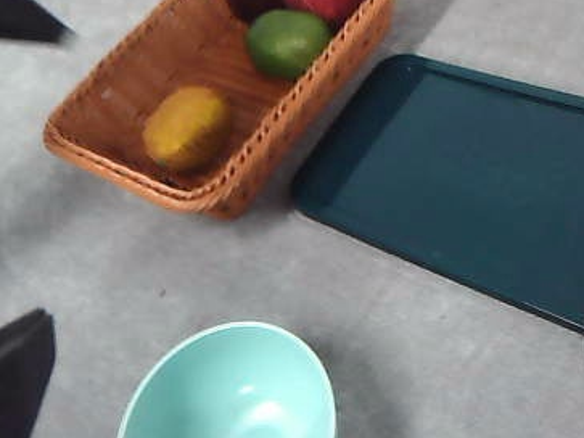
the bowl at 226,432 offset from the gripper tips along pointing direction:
234 mm.
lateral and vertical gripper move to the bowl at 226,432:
56 mm to the left, 233 mm down.
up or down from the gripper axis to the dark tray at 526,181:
Down.
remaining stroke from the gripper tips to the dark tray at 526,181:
337 mm.
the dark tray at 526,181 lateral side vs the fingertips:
Right.
